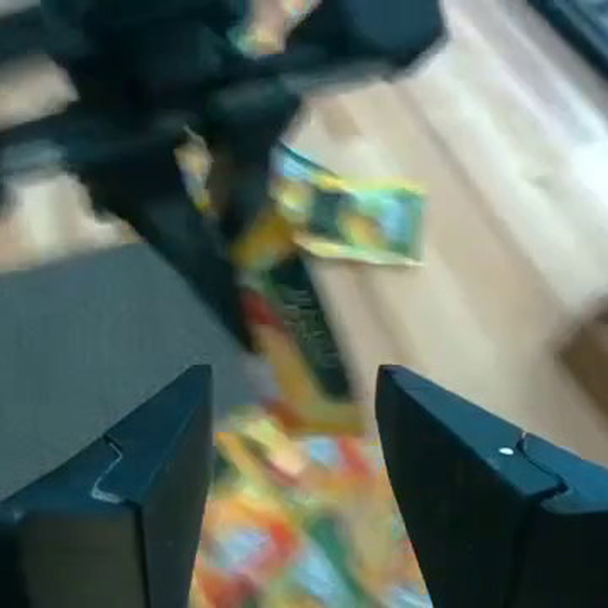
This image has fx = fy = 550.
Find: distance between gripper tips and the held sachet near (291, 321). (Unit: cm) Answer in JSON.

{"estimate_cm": 6}

